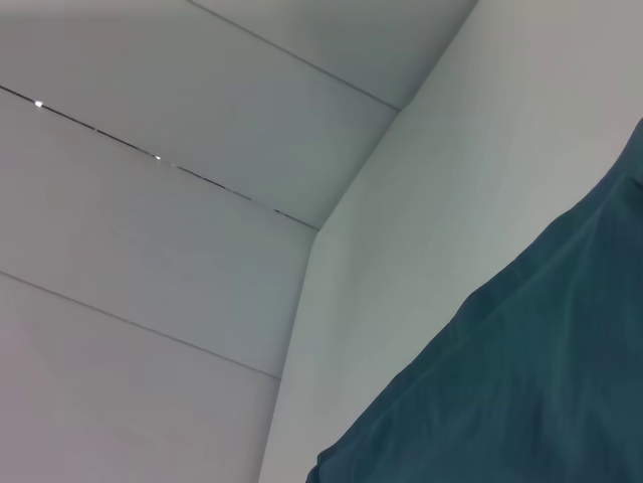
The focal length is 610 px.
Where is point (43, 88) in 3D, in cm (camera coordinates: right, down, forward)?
(-55.5, -30.5, 120.1)

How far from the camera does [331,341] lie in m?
0.929

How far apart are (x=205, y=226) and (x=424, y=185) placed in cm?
58.8

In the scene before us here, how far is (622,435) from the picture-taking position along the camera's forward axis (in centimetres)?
32.4

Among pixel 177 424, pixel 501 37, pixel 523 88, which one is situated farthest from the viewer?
pixel 177 424

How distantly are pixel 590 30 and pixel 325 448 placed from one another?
0.548 m

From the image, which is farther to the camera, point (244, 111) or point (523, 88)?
point (244, 111)

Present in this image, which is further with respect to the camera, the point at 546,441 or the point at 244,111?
the point at 244,111

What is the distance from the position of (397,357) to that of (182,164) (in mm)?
788

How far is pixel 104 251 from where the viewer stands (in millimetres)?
1139

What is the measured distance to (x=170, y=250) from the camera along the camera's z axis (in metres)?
1.195

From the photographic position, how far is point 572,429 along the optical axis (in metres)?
0.365

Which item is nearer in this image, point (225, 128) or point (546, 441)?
point (546, 441)

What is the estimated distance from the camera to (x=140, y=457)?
37.80 inches

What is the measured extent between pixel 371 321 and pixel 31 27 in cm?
83.8

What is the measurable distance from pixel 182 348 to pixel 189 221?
11.06 inches

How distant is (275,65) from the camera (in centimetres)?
108.9

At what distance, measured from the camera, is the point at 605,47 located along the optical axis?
515 mm

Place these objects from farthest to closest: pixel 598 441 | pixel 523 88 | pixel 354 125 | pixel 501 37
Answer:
pixel 354 125, pixel 501 37, pixel 523 88, pixel 598 441

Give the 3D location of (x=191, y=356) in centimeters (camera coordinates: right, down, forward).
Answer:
(-24.3, 20.0, 108.8)

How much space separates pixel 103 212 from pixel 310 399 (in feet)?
1.875

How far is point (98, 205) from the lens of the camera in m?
1.185

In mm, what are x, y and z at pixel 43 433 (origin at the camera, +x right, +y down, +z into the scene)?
(-428, 285, 927)
